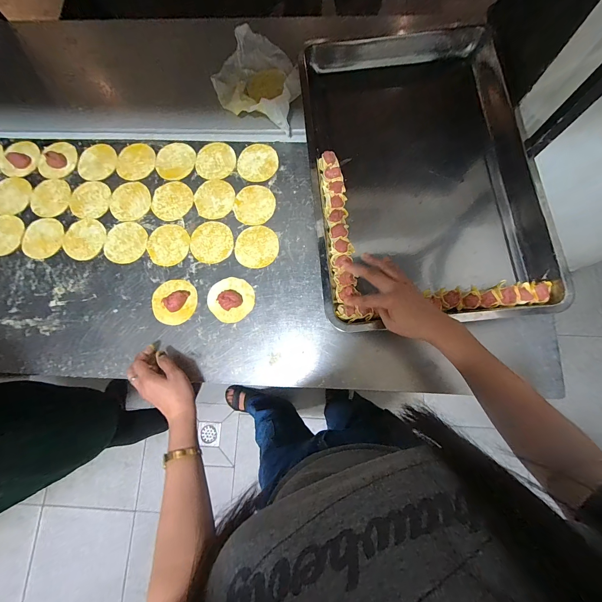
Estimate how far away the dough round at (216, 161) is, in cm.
59.4
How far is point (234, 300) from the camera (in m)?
0.508
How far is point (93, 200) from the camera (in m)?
0.583
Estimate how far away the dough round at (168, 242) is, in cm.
55.9
